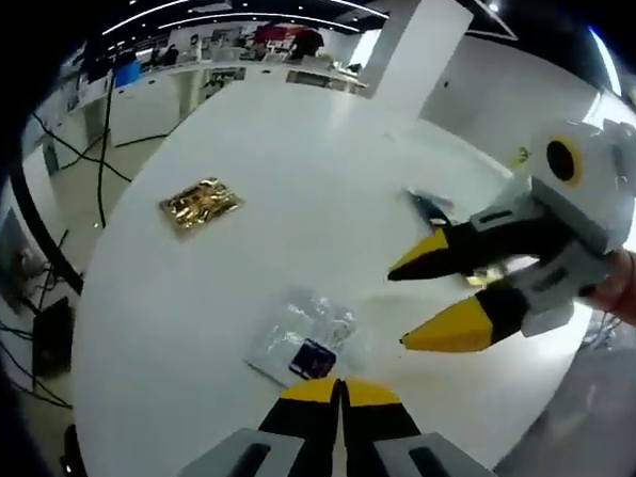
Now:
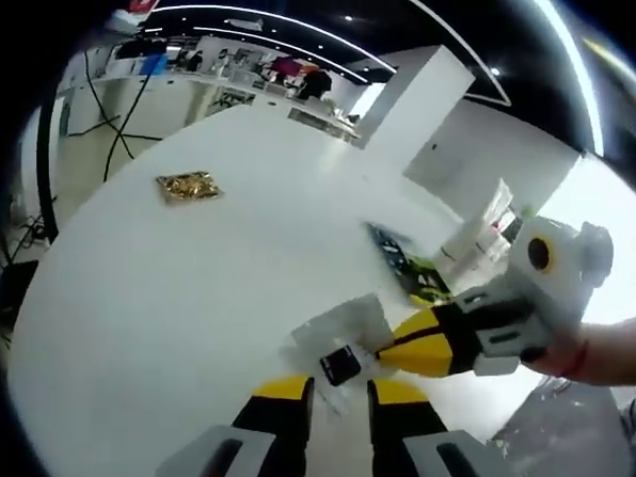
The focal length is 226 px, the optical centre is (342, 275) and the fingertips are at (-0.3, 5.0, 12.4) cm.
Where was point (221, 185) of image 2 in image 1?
[236, 189]
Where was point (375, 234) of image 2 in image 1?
[417, 204]
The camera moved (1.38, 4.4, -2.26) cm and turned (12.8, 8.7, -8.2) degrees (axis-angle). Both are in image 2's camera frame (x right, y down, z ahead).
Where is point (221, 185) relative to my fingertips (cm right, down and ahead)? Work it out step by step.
In image 1: (236, 189)
Lens distortion: too large to triangulate
Depth by eye ≈ 21.2 cm
Right of the camera ≈ -13.5 cm
Down from the camera ≈ -10.1 cm
From the fingertips = (right, down, depth) − fingertips = (-13.5, -10.1, 21.2) − (-0.3, 5.0, 12.4) = (-13.2, -15.1, 8.8) cm
Would the fingertips close on that exact spot? no
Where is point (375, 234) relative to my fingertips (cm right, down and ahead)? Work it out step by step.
In image 1: (417, 204)
Lens distortion: small
Without the rotation = (417, 204) rotated by (-12.8, -8.7, 8.2) degrees = (383, 266)
Disparity in y = 266 − 234 = 32 px
Pixels from centre = 266 − 275 = -9 px
Depth = (focal length × move down − pixels from centre × move ahead) ÷ disparity = (226 × 4.4 − (-9) × (-2.26)) ÷ 32 = (994.4 − 20.34) ÷ 32 = 974.06 ÷ 32 = 30.4 cm
Right of the camera ≈ 4.5 cm
Down from the camera ≈ -5.7 cm
From the fingertips = (right, down, depth) − fingertips = (4.5, -5.7, 30.4) − (-0.3, 5.0, 12.4) = (4.8, -10.7, 18.0) cm
Would the fingertips close on that exact spot? no
